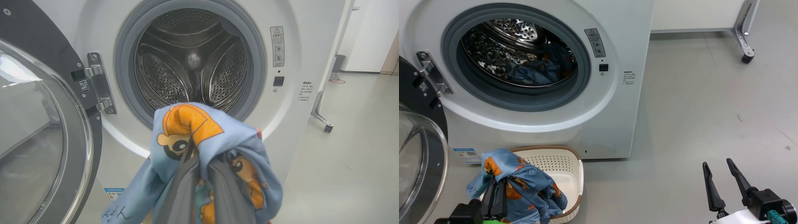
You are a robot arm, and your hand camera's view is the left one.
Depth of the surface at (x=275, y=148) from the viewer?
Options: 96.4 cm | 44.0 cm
44.0 cm
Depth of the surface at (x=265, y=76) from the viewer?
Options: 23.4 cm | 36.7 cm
36.7 cm
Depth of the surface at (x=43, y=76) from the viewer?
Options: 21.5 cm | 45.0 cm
21.5 cm
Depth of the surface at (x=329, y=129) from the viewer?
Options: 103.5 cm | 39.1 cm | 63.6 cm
103.5 cm
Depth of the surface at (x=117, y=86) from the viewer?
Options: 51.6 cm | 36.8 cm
36.8 cm
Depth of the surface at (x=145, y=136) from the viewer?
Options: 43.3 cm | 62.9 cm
43.3 cm
